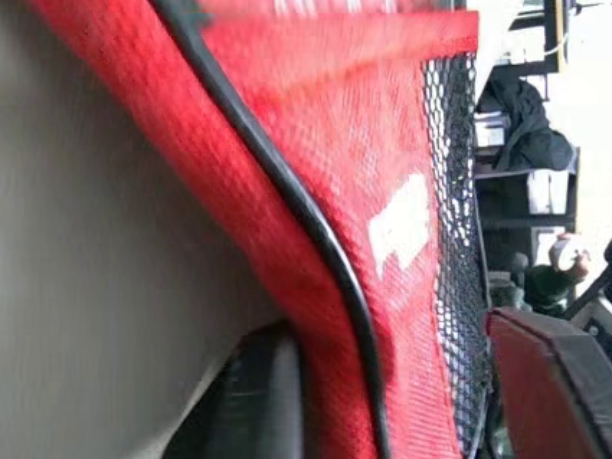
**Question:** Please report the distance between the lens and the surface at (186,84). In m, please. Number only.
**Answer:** 0.067

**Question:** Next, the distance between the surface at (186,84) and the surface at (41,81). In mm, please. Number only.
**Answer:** 24

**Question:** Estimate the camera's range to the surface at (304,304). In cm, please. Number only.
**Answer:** 8.1

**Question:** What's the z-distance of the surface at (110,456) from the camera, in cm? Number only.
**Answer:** 9.1

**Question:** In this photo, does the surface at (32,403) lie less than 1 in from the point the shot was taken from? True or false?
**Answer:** False.

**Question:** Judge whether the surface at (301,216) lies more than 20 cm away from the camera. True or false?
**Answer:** False.

